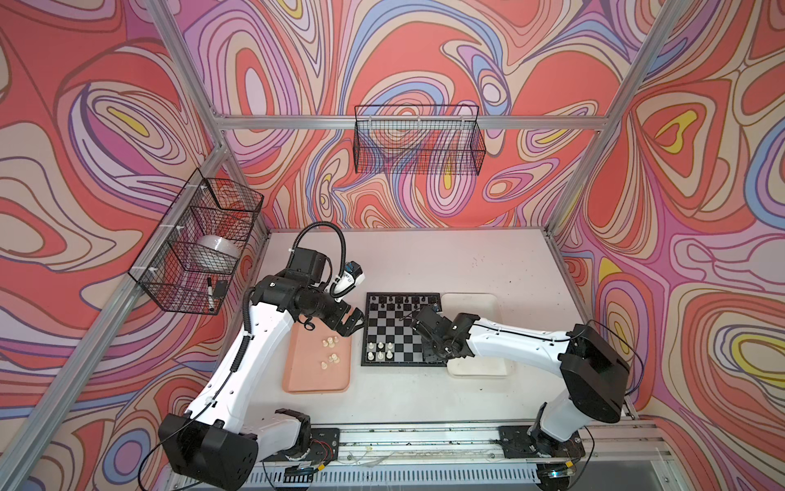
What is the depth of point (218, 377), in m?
0.42
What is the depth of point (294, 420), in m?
0.63
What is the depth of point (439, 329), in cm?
67.2
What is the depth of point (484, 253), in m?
1.16
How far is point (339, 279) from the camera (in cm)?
65.5
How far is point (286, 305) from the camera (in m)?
0.49
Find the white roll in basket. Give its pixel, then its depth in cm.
(209, 252), 70.6 cm
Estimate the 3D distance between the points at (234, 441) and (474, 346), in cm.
41.8
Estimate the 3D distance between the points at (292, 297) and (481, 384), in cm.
61.6
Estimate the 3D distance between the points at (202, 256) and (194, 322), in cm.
24.3
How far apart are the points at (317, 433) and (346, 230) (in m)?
0.76
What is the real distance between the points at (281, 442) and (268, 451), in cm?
4.5
